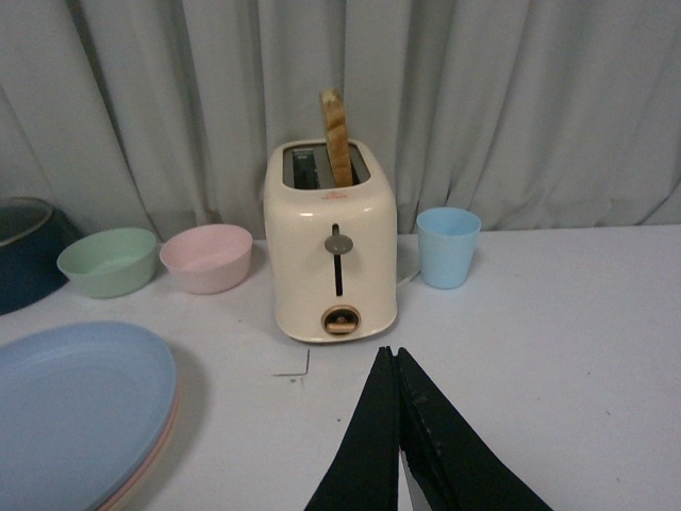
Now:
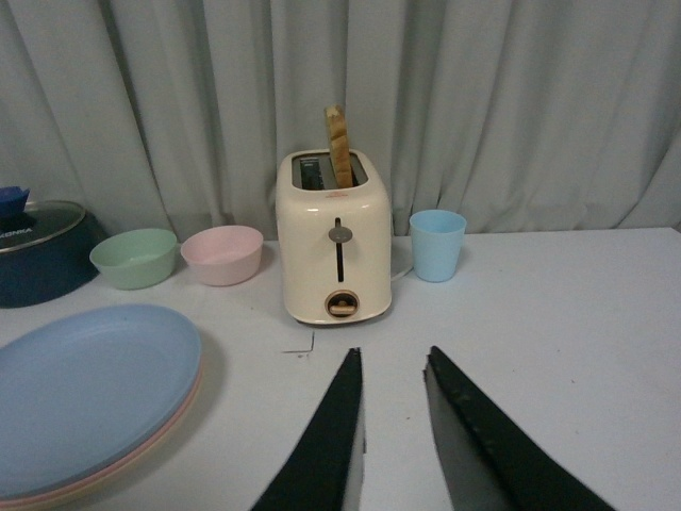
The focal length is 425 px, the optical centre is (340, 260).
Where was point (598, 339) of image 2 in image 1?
[633, 358]
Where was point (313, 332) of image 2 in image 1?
[308, 351]
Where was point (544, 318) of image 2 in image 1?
[569, 333]
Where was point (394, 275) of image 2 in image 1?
[399, 281]
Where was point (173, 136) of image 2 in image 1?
[150, 125]
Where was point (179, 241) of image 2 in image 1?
[160, 240]
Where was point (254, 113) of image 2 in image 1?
[240, 98]
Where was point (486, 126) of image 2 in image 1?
[503, 112]
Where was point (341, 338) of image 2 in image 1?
[340, 357]
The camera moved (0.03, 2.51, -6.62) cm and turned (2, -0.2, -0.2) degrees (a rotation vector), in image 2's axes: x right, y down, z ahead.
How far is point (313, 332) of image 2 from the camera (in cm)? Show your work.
Match in image 1: (308, 351)
Lens distortion: small
Corrected for the turn = (308, 351) rotated by (-2, 0.2, 0.2) degrees = (309, 367)
Disparity in y = 367 - 332 = 35 px
Pixels from centre = 367 - 260 = 107 px
Depth = (focal length * move down - pixels from centre * move ahead) / disparity = (425 * 2.51 - 107 * (-6.62)) / 35 = (1066.75 - (-708.34)) / 35 = 1775.09 / 35 = 50.7 cm
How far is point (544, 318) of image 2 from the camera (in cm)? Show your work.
Match in image 1: (569, 333)
Lens distortion: small
Corrected for the turn = (569, 333) rotated by (-2, 0.2, 0.2) degrees = (572, 349)
Disparity in y = 349 - 318 = 31 px
Pixels from centre = 349 - 260 = 89 px
Depth = (focal length * move down - pixels from centre * move ahead) / disparity = (425 * 2.51 - 89 * (-6.62)) / 31 = (1066.75 - (-589.18)) / 31 = 1655.93 / 31 = 53.4 cm
